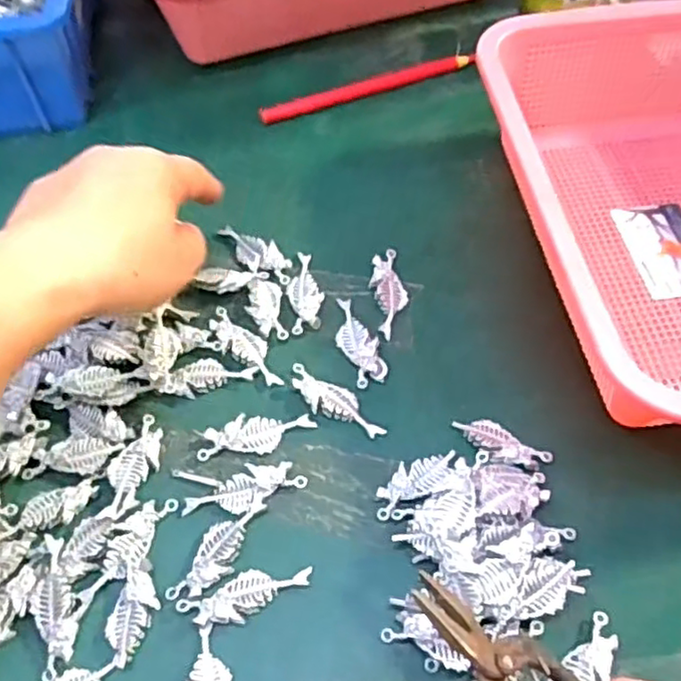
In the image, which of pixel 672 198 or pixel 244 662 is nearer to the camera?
pixel 244 662

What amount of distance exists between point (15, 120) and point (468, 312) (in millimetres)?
327

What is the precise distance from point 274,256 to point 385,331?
0.080m

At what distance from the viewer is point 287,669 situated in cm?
28.2

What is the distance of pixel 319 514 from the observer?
31.7 cm

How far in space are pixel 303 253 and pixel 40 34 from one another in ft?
0.674

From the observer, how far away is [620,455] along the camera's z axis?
13.05 inches

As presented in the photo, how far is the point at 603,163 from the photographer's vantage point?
1.414ft

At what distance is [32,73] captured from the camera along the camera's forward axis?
16.57 inches

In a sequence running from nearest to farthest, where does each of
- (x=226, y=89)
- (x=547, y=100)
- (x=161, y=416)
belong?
(x=161, y=416) < (x=547, y=100) < (x=226, y=89)

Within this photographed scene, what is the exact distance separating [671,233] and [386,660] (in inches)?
11.43

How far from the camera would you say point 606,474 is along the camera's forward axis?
0.327m

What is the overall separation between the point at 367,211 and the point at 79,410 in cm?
20.2

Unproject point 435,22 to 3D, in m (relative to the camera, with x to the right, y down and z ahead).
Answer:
(0.074, -0.247, 0.524)

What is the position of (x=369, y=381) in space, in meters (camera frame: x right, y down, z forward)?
(0.015, 0.022, 0.351)

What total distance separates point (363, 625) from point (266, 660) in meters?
0.043

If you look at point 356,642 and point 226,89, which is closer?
point 356,642

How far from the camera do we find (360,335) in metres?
0.363

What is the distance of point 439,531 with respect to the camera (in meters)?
0.285

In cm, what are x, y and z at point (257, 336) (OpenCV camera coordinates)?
(-4.5, -0.2, 36.8)

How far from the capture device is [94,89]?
18.88 inches

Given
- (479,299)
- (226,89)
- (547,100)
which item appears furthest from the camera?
(226,89)

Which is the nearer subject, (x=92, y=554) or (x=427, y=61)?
(x=92, y=554)
